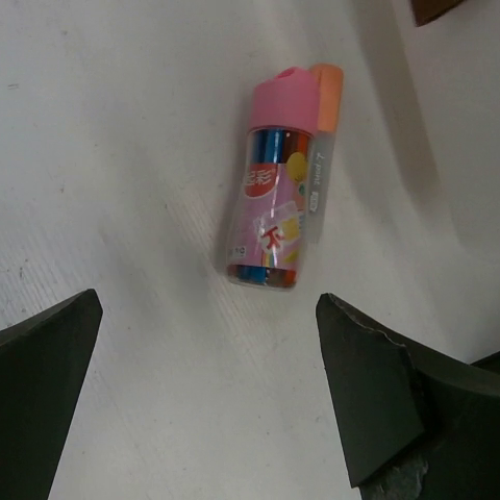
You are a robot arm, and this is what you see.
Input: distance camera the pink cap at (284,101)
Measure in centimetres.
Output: approx. 23.0 cm
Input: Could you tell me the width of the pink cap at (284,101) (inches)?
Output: approx. 1.5 in
